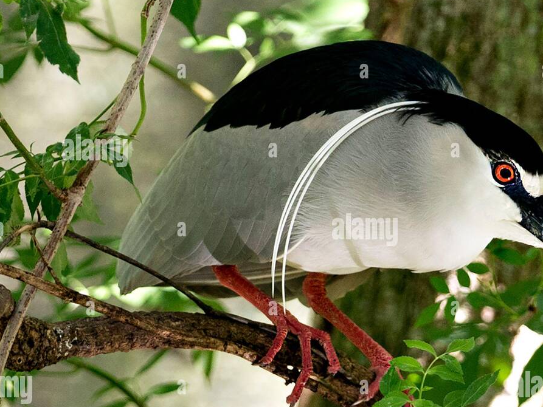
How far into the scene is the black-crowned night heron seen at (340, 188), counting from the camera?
The camera is 38.8 in from the black-crowned night heron seen at (340, 188).

